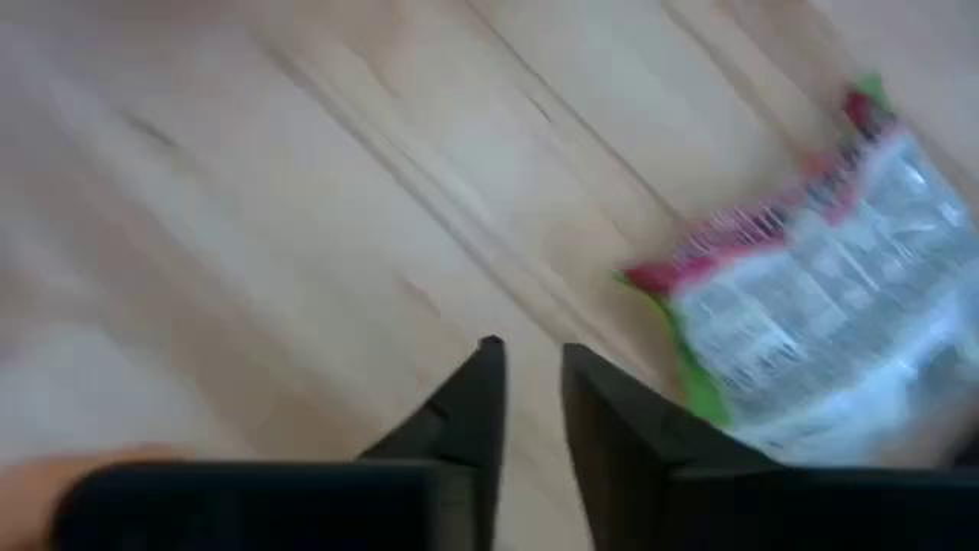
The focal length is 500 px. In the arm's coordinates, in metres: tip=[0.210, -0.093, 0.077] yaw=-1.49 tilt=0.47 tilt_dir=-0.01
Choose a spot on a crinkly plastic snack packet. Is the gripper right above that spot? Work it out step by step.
Crinkly plastic snack packet: at (809, 331)
Spot straight below the gripper: (505, 347)
Error right in the image ≈ 0.109 m
Error up in the image ≈ 0.006 m
Image right, in the arm's axes = (cos(yaw), sin(yaw)) = (cos(-1.49), sin(-1.49)) = (0.081, -0.997)
Image up, in the arm's axes = (-sin(yaw), cos(yaw)) = (0.997, 0.081)
Move = error right × image right + error up × image up = 0.109 × (0.081, -0.997) + 0.006 × (0.997, 0.081) = (0.015, -0.108) m
New position = tip + move = (0.210, -0.093) + (0.015, -0.108) = (0.225, -0.201) m
Distance to move = √(0.015² + (-0.108)²) = 0.109 m
Lined up (within 0.02 m)? 0.109 ≥ 0.02, so no
